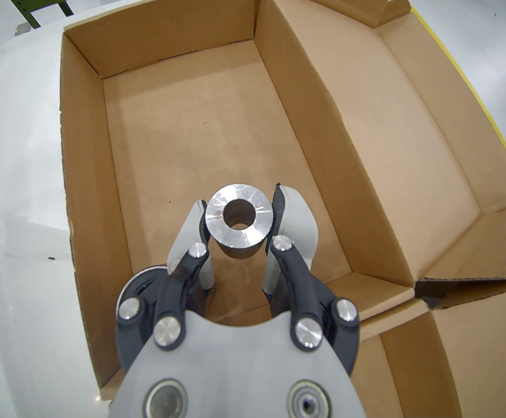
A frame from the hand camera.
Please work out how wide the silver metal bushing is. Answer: around 3.7 centimetres
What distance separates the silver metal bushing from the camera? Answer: around 10.1 centimetres
